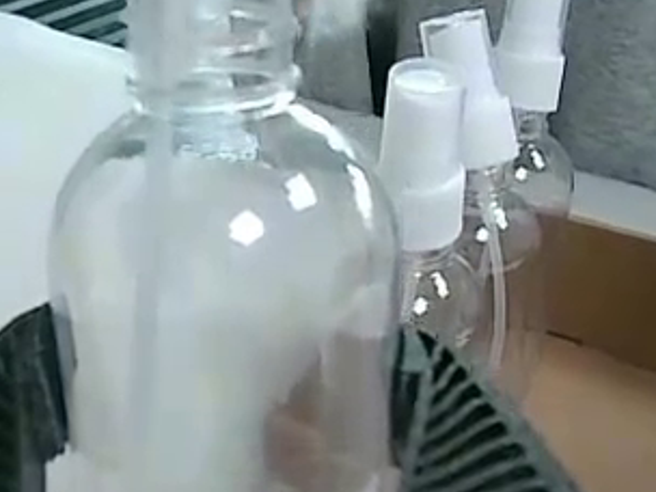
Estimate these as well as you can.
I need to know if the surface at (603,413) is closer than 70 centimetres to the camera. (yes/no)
yes
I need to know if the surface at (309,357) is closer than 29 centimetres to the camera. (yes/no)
yes
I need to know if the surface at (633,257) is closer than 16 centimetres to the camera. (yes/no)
no
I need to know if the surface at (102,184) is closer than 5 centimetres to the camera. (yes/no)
no
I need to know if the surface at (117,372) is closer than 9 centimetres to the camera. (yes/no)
no
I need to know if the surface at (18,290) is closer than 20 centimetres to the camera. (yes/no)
no
